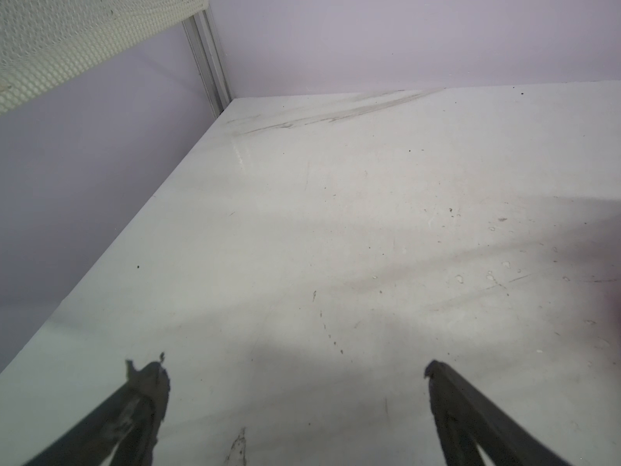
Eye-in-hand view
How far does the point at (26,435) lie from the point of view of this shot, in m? About 0.150 m from the camera.
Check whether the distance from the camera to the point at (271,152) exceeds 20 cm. yes
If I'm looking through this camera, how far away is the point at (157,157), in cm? I'd say 33.2 cm.
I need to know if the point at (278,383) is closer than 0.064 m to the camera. no
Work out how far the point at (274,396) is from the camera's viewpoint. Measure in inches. It's roughly 5.8 in from the lens.
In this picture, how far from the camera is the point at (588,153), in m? It's roughly 0.242 m from the lens.
